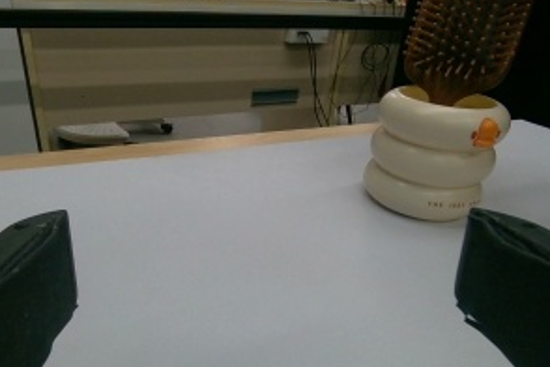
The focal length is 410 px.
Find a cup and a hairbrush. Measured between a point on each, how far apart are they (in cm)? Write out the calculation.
Cup: pixel (434, 154), depth ≈ 32.7 cm
Hairbrush: pixel (466, 32), depth ≈ 32.9 cm
Difference in the image plane ≈ 10.3 cm
Depth difference = 32.9 - 32.7 = 0.2 cm
Distance = √(difference in the image plane² + depth difference²) = √(10.3² + 0.2²) = 10.3 cm
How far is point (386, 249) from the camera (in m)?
0.31
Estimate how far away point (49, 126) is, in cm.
139.3
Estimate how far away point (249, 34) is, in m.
1.49
